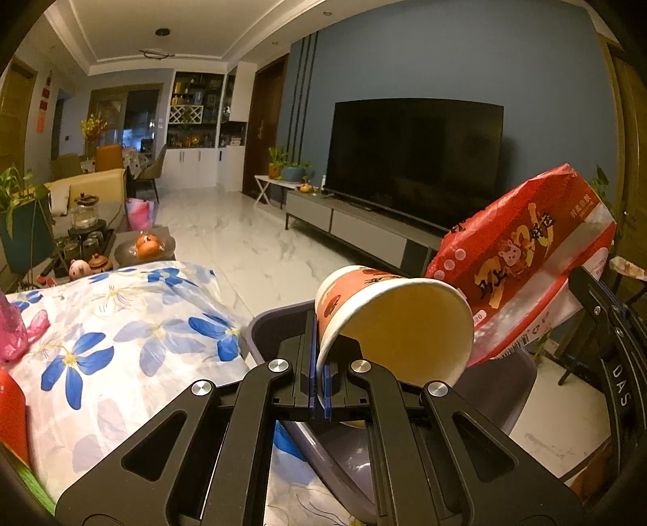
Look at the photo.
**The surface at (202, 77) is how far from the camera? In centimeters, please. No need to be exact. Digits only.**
332

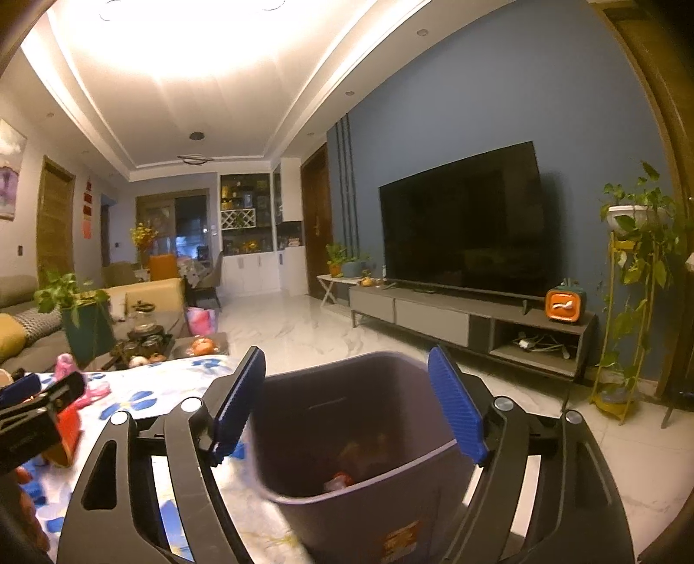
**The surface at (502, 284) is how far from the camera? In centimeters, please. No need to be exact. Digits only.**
133

